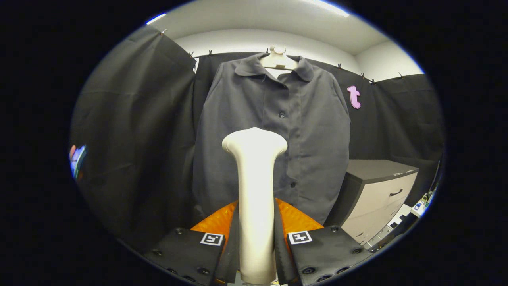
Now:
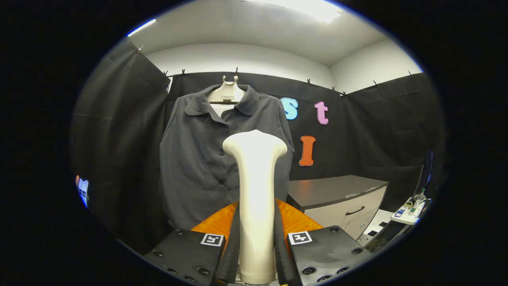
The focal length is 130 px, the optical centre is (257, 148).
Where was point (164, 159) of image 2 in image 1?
[208, 121]
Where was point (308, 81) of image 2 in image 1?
[338, 65]
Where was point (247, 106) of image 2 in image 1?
[305, 72]
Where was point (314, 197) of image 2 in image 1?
[367, 173]
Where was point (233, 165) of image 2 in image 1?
[295, 130]
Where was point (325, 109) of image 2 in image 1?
[357, 93]
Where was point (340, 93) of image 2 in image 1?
[369, 81]
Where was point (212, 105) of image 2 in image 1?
[266, 69]
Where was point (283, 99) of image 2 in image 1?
hidden
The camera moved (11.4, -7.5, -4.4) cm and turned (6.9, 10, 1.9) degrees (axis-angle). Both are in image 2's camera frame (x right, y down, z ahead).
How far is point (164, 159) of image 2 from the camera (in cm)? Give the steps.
In image 1: (208, 121)
Lens distortion: too large to triangulate
Depth by eye ≈ 33.6 cm
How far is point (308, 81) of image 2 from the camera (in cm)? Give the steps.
In image 1: (338, 65)
Lens distortion: too large to triangulate
Depth by eye ≈ 129.0 cm
